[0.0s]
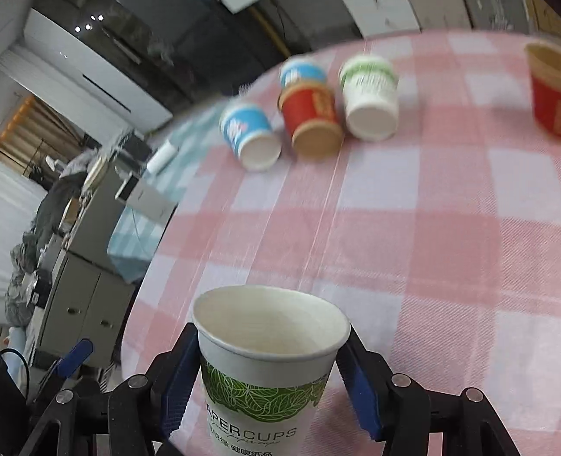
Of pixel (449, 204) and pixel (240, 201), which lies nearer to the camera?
Closer: pixel (449, 204)
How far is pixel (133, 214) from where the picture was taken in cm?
The camera is 83.8 centimeters from pixel (133, 214).
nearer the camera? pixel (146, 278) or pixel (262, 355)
It's pixel (262, 355).
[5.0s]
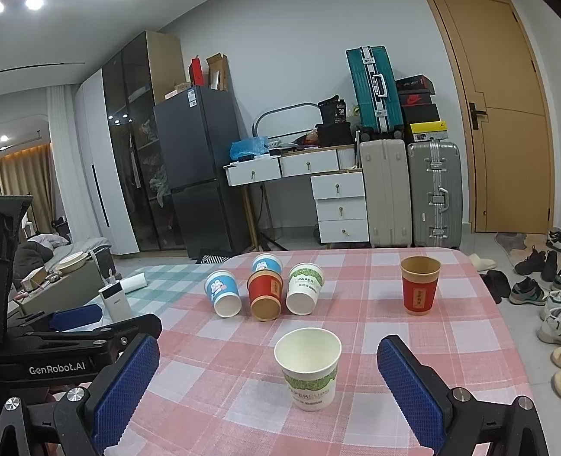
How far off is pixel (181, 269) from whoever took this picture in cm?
Depth: 107.3 centimeters.
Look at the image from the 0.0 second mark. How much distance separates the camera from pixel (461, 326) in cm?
About 13.9 centimeters.
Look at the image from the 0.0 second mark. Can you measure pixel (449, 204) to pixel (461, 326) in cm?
They're about 10.0 centimeters apart.
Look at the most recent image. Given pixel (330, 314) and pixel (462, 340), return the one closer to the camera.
Pretty sure it's pixel (462, 340).
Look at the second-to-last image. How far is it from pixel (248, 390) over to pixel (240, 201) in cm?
Best guess: 26.9 centimeters.
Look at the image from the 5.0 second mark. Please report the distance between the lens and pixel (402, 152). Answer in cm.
Its depth is about 150.7 centimeters.
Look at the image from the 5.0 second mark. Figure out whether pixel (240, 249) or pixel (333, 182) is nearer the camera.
Pixel (333, 182) is closer.
